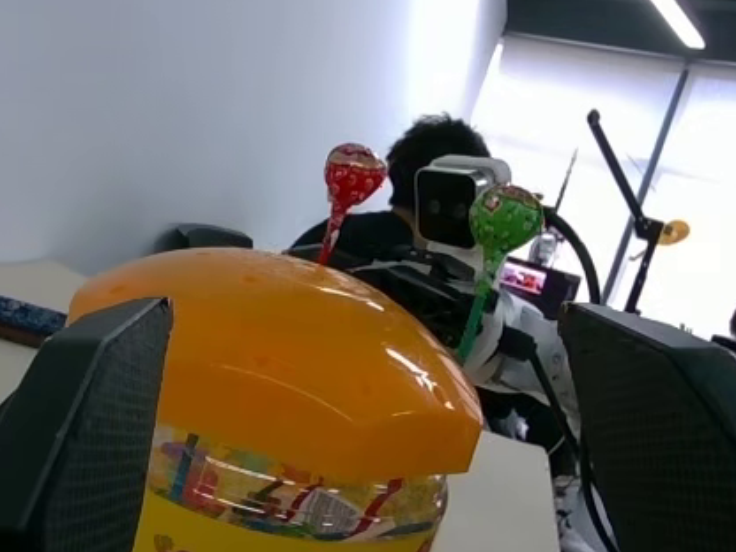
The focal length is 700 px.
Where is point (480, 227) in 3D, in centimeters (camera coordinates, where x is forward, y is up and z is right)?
(26.6, 1.8, 4.1)

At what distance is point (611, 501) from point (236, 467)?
0.390ft

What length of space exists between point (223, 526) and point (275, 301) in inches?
2.51

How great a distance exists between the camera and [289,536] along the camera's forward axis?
0.612 feet

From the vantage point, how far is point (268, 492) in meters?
0.18

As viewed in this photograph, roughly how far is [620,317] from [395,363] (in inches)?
4.41

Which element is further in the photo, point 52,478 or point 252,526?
point 252,526

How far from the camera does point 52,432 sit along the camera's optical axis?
61 mm

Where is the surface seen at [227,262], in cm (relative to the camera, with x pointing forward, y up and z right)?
(22.5, 0.4, -4.6)

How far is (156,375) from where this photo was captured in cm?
9.6

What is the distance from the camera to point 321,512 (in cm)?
18.8

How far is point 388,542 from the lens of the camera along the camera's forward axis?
0.20 meters

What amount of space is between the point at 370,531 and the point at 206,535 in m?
0.04

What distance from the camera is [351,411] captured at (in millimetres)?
184

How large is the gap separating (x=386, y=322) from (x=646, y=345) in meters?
0.14

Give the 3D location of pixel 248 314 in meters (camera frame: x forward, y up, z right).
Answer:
(0.198, -0.011, -0.034)

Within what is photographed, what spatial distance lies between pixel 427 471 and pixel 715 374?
0.442 ft

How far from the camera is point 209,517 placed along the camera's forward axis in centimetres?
18.6

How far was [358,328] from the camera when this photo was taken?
207mm
